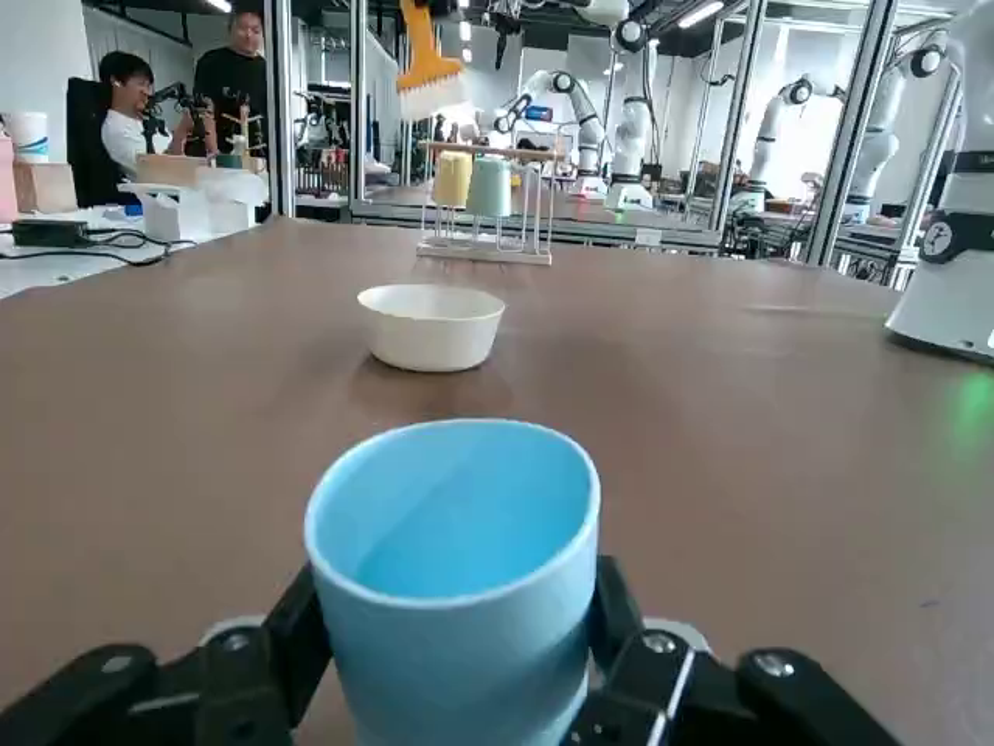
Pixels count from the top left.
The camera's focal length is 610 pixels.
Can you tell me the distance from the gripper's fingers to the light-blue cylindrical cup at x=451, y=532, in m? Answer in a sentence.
The distance from the fingertips to the light-blue cylindrical cup at x=451, y=532 is 0.024 m.
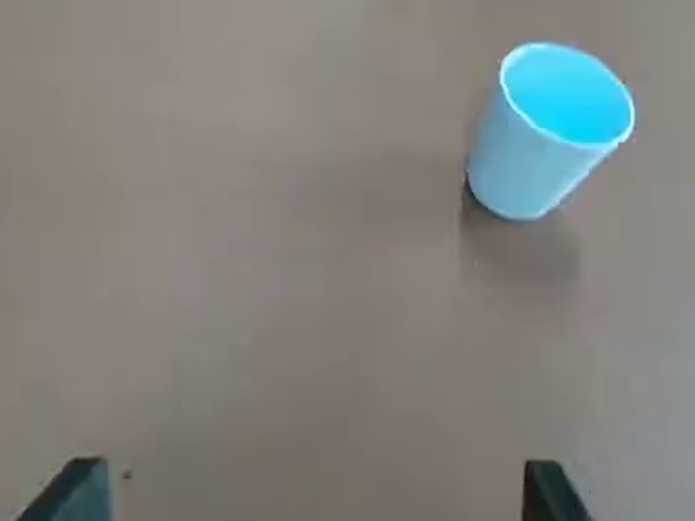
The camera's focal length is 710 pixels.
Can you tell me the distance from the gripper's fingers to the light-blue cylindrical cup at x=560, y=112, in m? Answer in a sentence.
The distance from the fingertips to the light-blue cylindrical cup at x=560, y=112 is 0.317 m.
